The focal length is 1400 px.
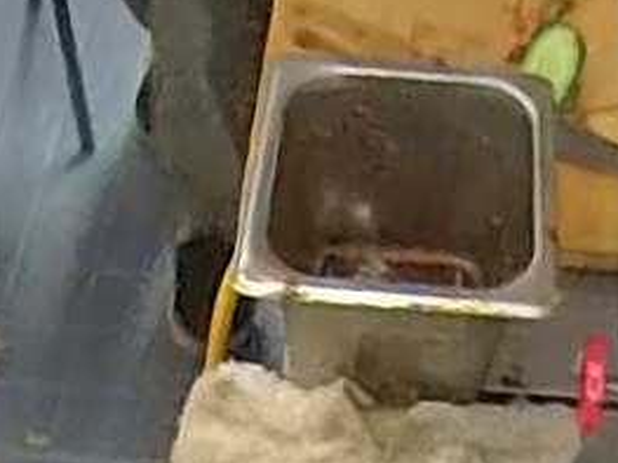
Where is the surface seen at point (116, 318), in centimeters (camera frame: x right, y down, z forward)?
(-23.1, 10.4, 169.5)

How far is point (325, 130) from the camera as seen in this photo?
0.787 meters

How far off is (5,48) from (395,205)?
4.062 feet

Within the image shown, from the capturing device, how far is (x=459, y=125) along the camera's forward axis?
30.29 inches

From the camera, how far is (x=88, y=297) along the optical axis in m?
1.726

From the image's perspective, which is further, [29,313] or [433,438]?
[29,313]

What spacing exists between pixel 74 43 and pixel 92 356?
42.9cm

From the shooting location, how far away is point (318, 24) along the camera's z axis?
0.929 meters

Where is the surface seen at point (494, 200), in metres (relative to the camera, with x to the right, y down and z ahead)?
(0.106, -0.017, 0.793)

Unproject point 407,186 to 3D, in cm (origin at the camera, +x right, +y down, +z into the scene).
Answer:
(5.7, -2.6, 80.6)

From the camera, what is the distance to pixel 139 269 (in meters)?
1.695

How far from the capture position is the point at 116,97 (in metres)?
1.860

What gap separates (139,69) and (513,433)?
3.796ft

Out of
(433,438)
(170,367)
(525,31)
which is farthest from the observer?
(170,367)

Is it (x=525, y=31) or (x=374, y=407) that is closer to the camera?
(x=374, y=407)

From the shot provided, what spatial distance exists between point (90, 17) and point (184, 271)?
377mm

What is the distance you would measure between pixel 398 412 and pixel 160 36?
990 mm

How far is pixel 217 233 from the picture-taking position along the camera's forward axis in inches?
64.90

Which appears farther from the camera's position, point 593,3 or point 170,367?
point 170,367

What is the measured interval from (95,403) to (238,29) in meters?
0.480

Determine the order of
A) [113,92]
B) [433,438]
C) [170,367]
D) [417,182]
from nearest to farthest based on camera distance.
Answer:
[433,438]
[417,182]
[170,367]
[113,92]

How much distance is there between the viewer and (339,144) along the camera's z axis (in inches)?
31.24

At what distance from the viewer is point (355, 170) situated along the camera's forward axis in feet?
2.637
